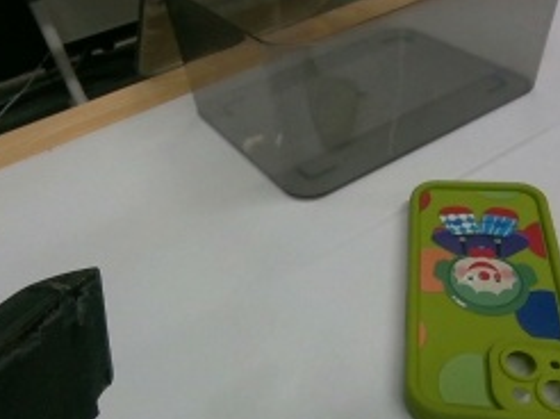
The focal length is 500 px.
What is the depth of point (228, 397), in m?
0.224
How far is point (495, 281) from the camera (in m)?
0.241
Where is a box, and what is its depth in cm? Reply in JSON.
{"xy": [335, 80], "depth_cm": 26.3}
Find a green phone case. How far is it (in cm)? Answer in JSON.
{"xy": [497, 370], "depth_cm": 20.7}
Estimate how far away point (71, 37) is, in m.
1.512
